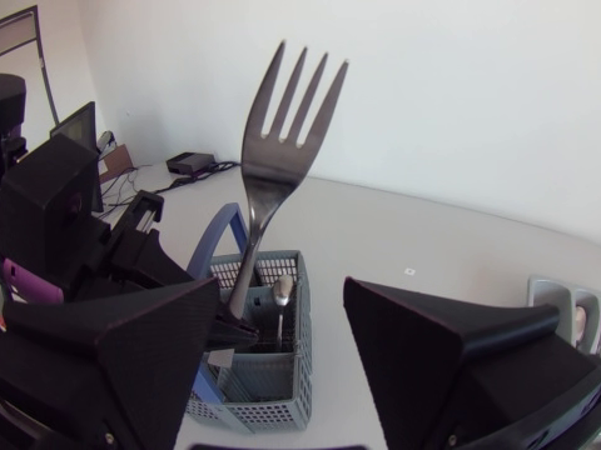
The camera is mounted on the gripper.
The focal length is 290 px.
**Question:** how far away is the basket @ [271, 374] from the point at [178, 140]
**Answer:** 53.0 inches

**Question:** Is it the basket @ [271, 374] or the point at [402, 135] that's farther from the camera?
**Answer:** the point at [402, 135]

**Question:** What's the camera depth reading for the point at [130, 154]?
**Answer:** 76.6 inches

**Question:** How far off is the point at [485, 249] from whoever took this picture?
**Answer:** 19.1 inches

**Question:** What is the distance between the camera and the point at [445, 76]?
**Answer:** 19.7 inches

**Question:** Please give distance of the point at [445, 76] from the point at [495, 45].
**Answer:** 5.7 inches

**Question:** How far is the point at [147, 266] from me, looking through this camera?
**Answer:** 5.0 inches

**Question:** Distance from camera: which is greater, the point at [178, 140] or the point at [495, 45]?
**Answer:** the point at [178, 140]

